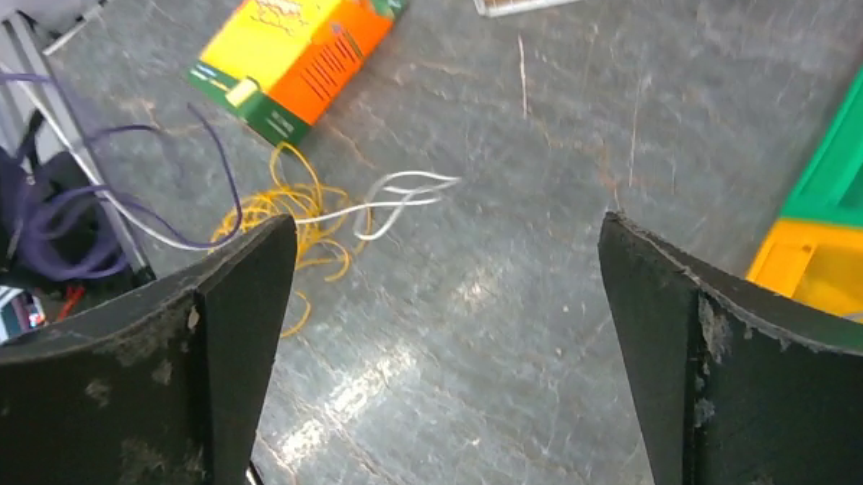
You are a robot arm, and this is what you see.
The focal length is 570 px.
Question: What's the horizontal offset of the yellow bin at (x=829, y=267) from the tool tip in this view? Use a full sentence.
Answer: The arm's lateral step to align the jaws with the yellow bin at (x=829, y=267) is 202 millimetres to the right.

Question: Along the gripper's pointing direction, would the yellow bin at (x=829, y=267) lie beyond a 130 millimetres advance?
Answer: nope

